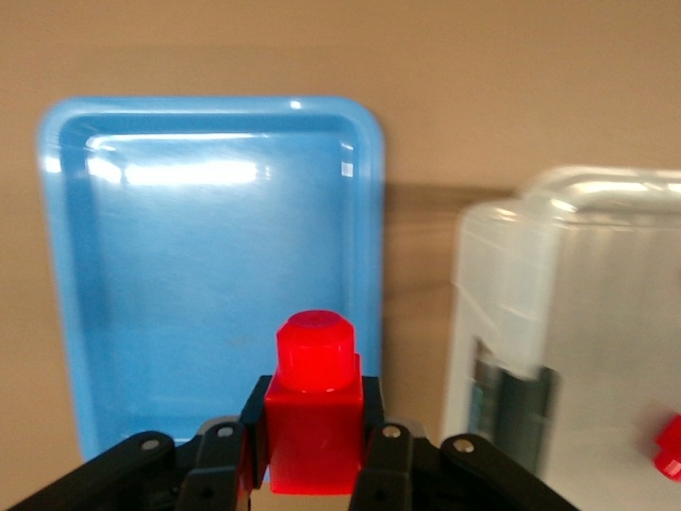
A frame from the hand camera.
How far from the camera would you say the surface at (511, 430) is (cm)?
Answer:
21.6 cm
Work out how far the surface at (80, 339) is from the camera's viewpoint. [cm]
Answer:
34.3 cm
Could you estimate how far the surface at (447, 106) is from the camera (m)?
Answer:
0.344 m
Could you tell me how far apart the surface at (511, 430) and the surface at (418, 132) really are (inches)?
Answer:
9.4 in
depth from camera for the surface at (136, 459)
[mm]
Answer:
103 mm
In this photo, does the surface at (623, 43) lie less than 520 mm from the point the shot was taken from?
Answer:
Yes
